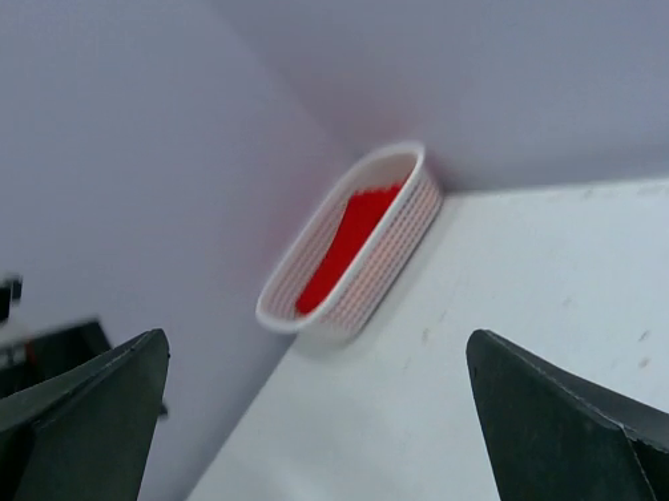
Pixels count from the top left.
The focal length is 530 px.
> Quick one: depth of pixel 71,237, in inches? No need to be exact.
30 inches
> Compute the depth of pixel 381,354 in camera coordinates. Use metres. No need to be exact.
0.70 metres
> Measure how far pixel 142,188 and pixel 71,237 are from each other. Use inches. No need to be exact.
5 inches
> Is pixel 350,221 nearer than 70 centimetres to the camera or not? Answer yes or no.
no
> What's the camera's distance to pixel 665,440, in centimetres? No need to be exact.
7 centimetres
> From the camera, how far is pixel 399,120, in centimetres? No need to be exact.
79 centimetres
